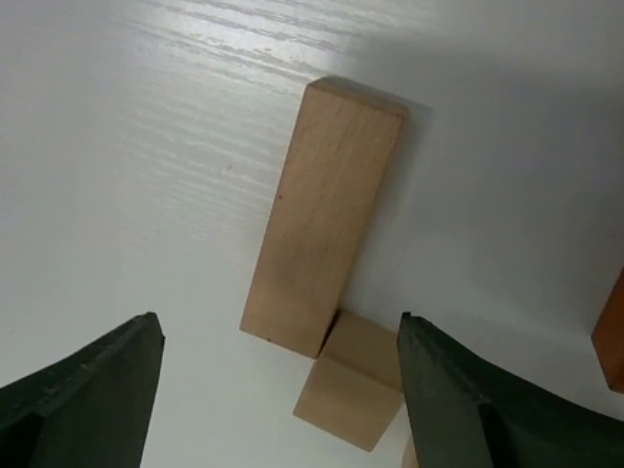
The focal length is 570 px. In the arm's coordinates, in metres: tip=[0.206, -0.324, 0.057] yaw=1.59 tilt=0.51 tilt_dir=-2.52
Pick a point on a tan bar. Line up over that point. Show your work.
Tan bar: at (324, 219)
Where the gripper would land: (317, 268)
Error right in the picture ≈ 0.002 m
Error up in the picture ≈ 0.017 m
Picture right, in the arm's axes = (cos(yaw), sin(yaw)) = (cos(1.59), sin(1.59)) = (-0.019, 1.000)
Picture up, in the arm's axes = (-sin(yaw), cos(yaw)) = (-1.000, -0.019)
Move = error right × picture right + error up × picture up = 0.002 × (-0.019, 1.000) + 0.017 × (-1.000, -0.019) = (-0.017, 0.002) m
Target = tip + move = (0.206, -0.324) + (-0.017, 0.002) = (0.189, -0.322) m
Length of the move = √((-0.017)² + 0.002²) = 0.017 m
Lined up before moving (within 0.02 m)? 0.017 < 0.02, so yes
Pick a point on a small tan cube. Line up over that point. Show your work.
Small tan cube: at (350, 378)
Where the gripper would land: (317, 268)
Error right in the picture ≈ 0.015 m
Error up in the picture ≈ -0.030 m
Picture right, in the arm's axes = (cos(yaw), sin(yaw)) = (cos(1.59), sin(1.59)) = (-0.019, 1.000)
Picture up, in the arm's axes = (-sin(yaw), cos(yaw)) = (-1.000, -0.019)
Move = error right × picture right + error up × picture up = 0.015 × (-0.019, 1.000) + (-0.030) × (-1.000, -0.019) = (0.030, 0.016) m
Target = tip + move = (0.206, -0.324) + (0.030, 0.016) = (0.236, -0.308) m
Length of the move = √(0.030² + 0.016²) = 0.034 m
Lined up before moving (within 0.02 m)? 0.034 ≥ 0.02, so no
